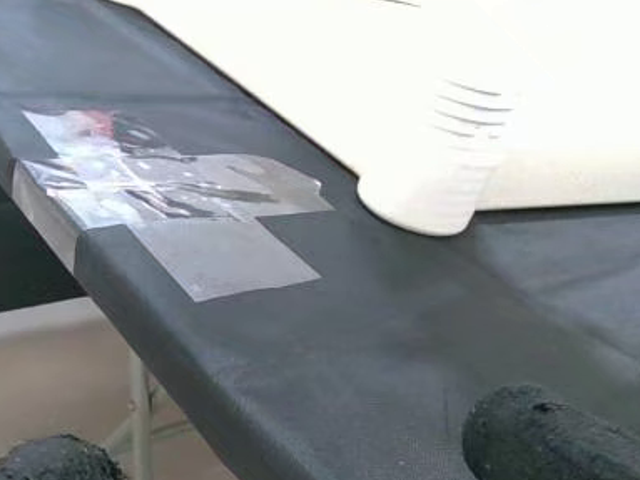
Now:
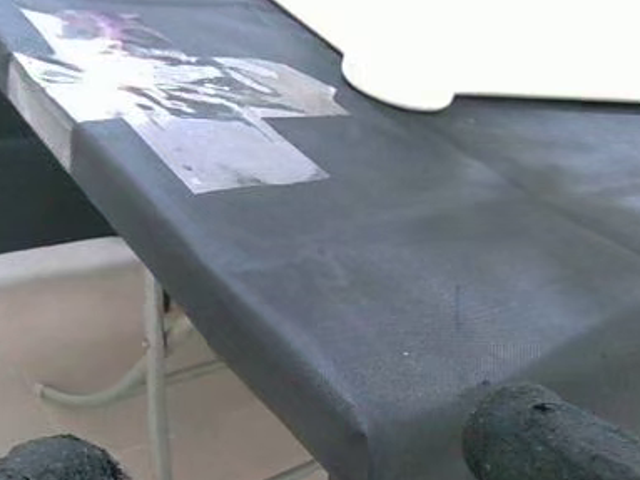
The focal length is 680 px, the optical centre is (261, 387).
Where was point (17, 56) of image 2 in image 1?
[23, 161]
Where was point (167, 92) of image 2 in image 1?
[164, 194]
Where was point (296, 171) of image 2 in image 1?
[289, 273]
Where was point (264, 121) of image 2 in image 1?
[257, 220]
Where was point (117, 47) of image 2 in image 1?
[115, 148]
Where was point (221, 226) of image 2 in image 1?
[222, 335]
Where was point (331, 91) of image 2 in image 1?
[317, 185]
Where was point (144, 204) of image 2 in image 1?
[148, 312]
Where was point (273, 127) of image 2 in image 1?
[265, 227]
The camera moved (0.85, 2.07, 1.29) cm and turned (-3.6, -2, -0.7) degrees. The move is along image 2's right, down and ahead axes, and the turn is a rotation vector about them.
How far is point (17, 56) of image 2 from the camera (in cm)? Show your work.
In image 1: (23, 161)
Lens distortion: small
Corrected for the turn = (23, 161) rotated by (3.6, 2, 0.7) degrees = (47, 113)
Disparity in y = 113 - 56 = 57 px
Pixels from centre = 113 - 387 = -274 px
Depth = (focal length * move down - pixels from centre * move ahead) / disparity = (680 * 2.07 - (-274) * 1.29) / 57 = (1407.6 - (-353.46)) / 57 = 1761.06 / 57 = 30.9 cm
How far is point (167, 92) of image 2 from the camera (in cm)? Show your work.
In image 1: (164, 194)
Lens distortion: small
Corrected for the turn = (164, 194) rotated by (3.6, 2, 0.7) degrees = (189, 147)
Disparity in y = 147 - 92 = 55 px
Pixels from centre = 147 - 387 = -240 px
Depth = (focal length * move down - pixels from centre * move ahead) / disparity = (680 * 2.07 - (-240) * 1.29) / 55 = (1407.6 - (-309.6)) / 55 = 1717.2 / 55 = 31.2 cm
